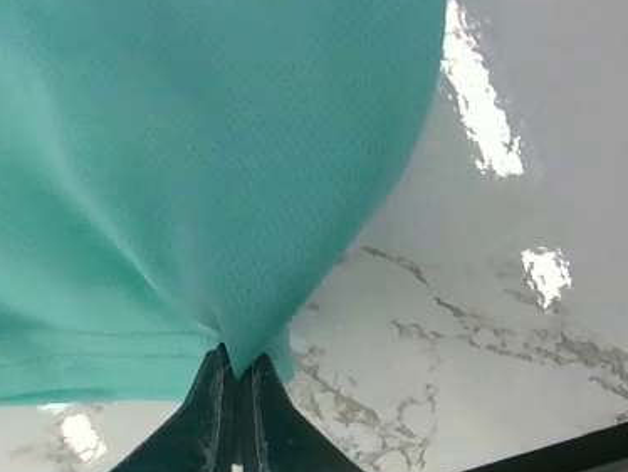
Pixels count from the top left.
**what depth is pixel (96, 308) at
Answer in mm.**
I'd estimate 164 mm.

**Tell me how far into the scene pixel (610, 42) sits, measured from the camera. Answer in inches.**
Close to 5.6 in.

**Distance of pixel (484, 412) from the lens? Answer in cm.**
Maybe 17.1 cm.

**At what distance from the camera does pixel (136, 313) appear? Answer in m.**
Estimated at 0.164 m.

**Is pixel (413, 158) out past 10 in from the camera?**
no

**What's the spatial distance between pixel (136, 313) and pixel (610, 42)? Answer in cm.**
My estimate is 12.3 cm.

